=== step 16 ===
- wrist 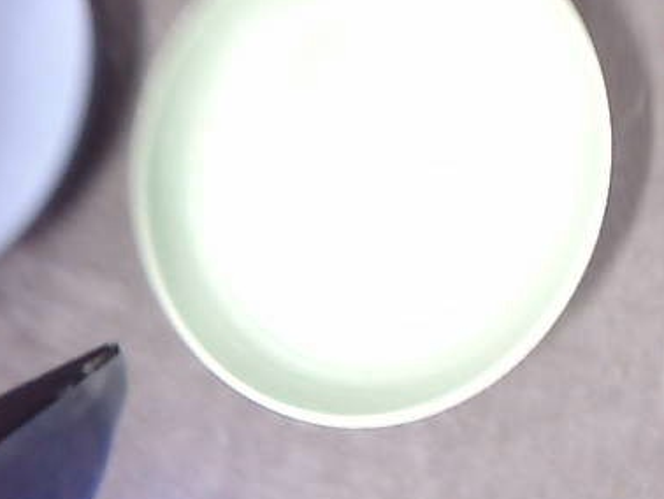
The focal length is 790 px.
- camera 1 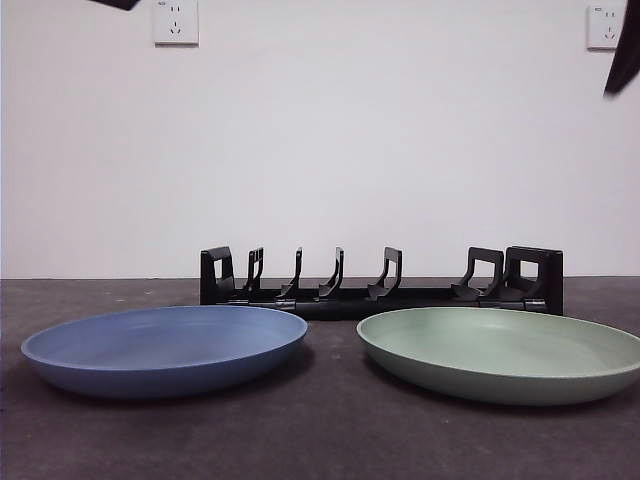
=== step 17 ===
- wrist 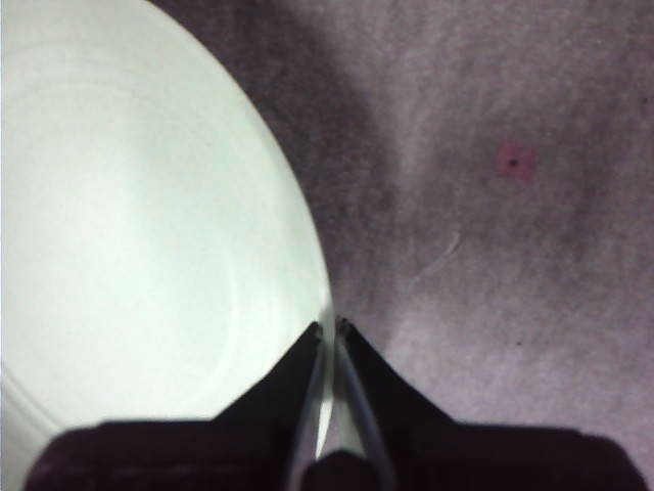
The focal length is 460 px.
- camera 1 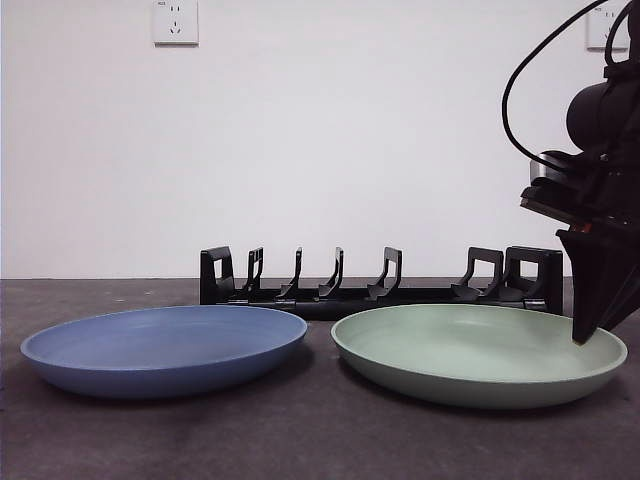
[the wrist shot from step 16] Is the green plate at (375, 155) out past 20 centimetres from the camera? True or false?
true
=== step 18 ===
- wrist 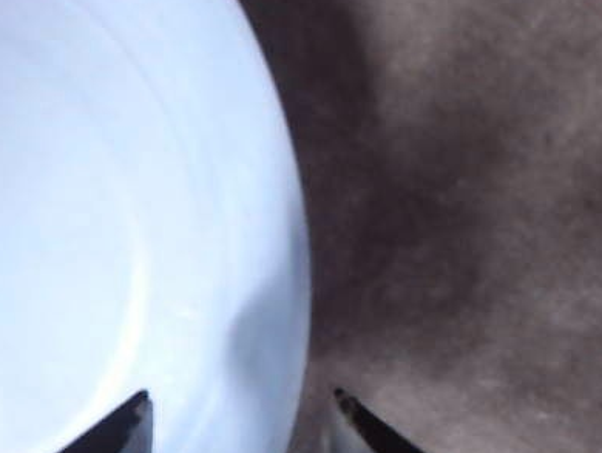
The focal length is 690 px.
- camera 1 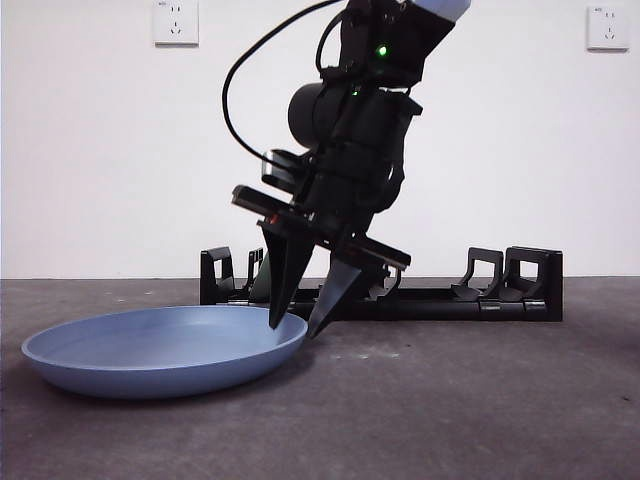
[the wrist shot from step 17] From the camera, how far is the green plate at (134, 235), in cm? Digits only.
16.1
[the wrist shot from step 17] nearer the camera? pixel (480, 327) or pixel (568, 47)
pixel (568, 47)
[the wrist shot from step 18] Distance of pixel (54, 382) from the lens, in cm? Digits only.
16.0
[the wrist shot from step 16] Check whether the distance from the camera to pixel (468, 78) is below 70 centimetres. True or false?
true
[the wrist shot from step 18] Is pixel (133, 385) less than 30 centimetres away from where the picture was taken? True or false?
true
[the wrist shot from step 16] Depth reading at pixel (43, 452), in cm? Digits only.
9.0
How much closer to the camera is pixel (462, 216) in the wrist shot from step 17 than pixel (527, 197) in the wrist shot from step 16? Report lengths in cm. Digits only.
15.9
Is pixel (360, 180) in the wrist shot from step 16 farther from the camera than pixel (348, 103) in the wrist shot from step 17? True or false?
true
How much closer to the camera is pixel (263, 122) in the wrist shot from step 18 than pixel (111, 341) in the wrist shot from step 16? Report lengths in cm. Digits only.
26.2
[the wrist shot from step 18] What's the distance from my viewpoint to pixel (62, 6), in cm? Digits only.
14.6
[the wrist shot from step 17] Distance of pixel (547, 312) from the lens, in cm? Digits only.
13.4
